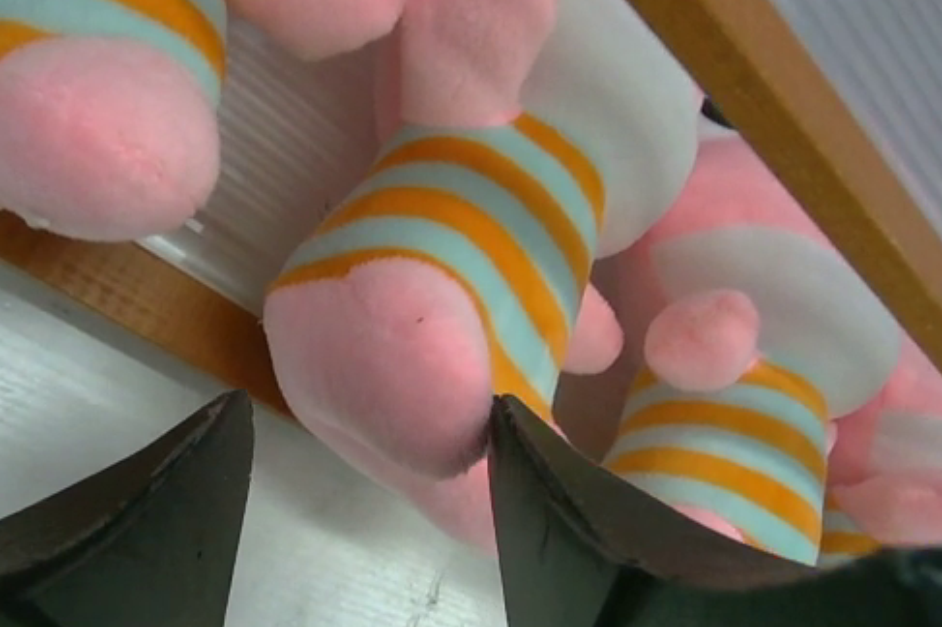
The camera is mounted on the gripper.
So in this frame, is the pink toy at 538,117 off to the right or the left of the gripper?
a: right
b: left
a: right
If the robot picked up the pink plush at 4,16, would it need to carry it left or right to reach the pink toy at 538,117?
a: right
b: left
a: right
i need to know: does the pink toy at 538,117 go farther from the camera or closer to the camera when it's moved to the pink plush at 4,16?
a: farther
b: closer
b: closer
